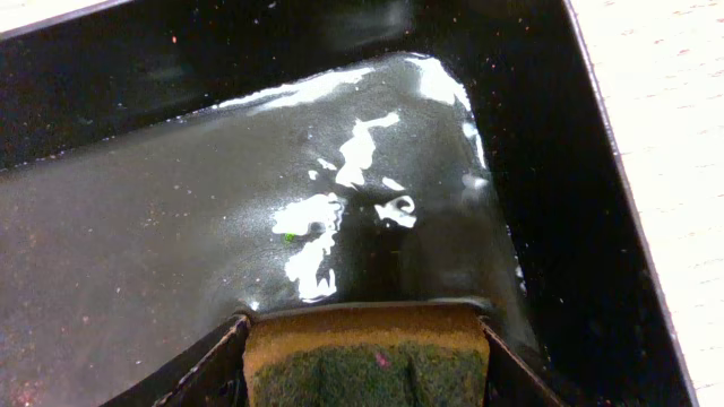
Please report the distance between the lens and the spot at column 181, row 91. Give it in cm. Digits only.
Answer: 8.9
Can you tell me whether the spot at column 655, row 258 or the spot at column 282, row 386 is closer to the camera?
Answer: spot at column 282, row 386
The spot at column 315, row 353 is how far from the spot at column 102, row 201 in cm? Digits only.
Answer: 7.1
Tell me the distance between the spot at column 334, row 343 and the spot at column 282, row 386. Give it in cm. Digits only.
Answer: 1.3
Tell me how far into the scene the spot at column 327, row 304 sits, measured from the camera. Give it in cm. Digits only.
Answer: 9.6
